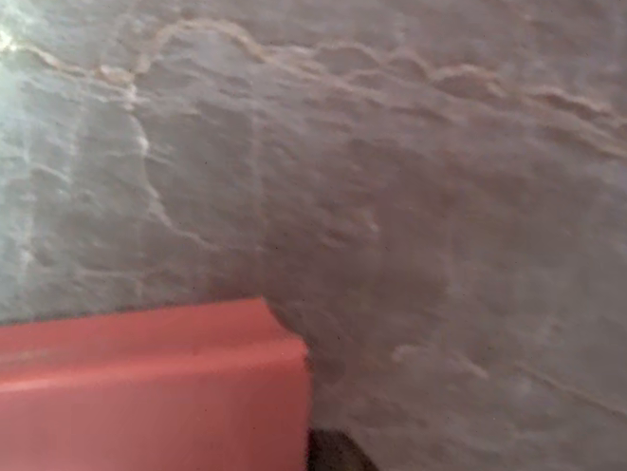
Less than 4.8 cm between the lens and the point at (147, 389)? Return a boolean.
False
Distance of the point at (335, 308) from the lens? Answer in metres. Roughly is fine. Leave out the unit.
0.12
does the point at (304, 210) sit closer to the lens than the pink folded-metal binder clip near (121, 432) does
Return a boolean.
False
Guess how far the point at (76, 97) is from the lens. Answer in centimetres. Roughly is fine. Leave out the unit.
10
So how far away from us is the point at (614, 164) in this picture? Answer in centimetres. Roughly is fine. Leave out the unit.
13
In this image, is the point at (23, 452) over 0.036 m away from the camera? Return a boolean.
True
